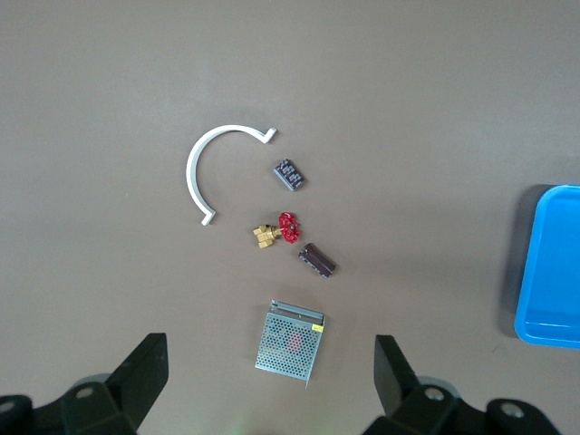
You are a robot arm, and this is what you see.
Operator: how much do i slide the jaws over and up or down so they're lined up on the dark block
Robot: Move 1 cm right and 10 cm up to align with the dark block.
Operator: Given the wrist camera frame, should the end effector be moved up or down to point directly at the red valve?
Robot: Nudge it up.
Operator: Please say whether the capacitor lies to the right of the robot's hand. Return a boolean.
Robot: True
